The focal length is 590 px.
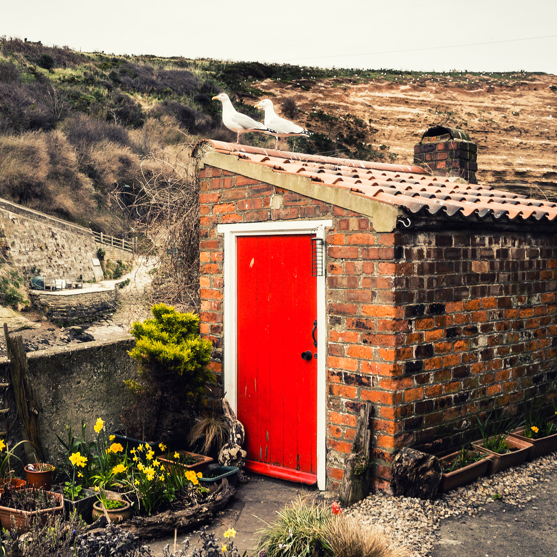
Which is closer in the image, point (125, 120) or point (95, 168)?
point (95, 168)

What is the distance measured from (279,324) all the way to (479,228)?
2.20m

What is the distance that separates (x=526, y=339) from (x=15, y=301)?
25172mm

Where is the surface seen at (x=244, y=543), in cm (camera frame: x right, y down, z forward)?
(-26, 203, 457)

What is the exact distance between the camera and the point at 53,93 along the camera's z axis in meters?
43.9

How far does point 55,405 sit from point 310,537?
129 inches

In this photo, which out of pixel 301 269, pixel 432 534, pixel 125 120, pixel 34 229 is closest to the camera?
pixel 432 534

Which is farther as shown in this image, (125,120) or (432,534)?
(125,120)

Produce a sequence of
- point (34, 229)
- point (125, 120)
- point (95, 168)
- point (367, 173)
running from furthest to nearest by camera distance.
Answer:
1. point (125, 120)
2. point (95, 168)
3. point (34, 229)
4. point (367, 173)

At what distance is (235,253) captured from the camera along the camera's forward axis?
21.2ft

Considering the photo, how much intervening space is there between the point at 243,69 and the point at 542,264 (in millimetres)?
55846

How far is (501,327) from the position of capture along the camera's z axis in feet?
20.7

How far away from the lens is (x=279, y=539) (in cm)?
406

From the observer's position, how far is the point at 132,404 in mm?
6573

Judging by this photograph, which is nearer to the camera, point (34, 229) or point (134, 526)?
point (134, 526)

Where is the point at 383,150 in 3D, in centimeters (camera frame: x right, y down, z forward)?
(830, -1017, 4722)

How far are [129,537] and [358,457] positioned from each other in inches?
84.0

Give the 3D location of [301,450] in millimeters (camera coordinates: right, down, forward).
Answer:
(224, 1689, 5868)

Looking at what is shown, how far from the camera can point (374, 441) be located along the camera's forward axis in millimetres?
5214

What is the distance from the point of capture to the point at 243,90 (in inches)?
2134

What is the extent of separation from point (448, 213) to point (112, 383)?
3974 millimetres

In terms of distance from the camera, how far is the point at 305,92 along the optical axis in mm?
54085

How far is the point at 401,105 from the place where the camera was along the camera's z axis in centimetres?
5250
